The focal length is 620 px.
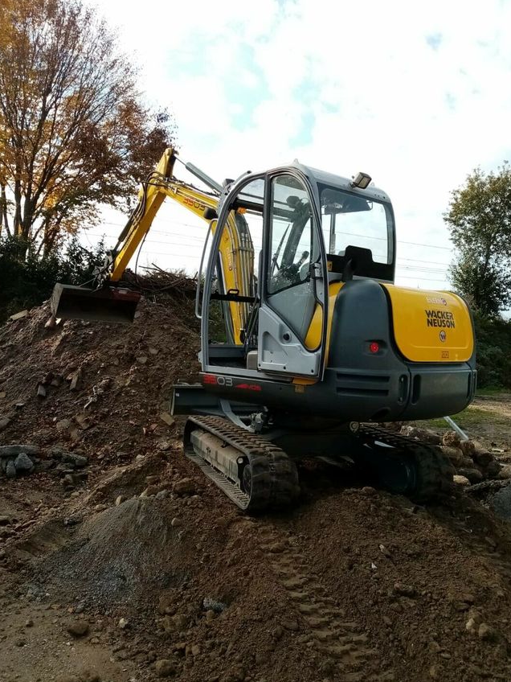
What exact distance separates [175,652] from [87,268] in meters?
14.0

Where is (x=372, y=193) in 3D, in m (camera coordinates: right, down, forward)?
(1.00, -1.26, 5.28)

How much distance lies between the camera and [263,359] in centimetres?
504

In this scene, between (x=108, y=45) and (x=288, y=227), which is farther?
(x=108, y=45)

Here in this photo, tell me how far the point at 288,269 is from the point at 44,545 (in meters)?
2.87

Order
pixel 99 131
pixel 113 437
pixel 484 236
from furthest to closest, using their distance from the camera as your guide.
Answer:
pixel 484 236, pixel 99 131, pixel 113 437

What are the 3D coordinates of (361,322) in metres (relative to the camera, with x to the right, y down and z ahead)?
(0.76, -0.14, 4.43)

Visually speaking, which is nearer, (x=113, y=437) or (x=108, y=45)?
(x=113, y=437)

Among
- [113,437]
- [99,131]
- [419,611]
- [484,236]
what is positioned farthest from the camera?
[484,236]

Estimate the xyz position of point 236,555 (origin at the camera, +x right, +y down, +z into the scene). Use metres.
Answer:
(-0.13, 1.43, 4.09)

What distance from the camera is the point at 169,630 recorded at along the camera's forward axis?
3471 mm

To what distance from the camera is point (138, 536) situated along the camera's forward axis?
4.34 meters

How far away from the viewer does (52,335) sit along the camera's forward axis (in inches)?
391

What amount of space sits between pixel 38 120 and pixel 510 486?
1727 cm

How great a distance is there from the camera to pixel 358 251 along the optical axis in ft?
16.4

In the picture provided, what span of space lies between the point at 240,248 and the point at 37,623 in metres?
3.98

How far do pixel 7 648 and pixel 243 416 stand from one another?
336cm

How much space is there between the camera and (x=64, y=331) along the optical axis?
32.0 ft

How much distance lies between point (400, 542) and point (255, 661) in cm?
152

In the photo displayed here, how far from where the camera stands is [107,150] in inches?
755

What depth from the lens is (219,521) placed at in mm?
4518

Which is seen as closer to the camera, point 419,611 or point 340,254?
point 419,611

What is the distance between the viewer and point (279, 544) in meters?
4.17
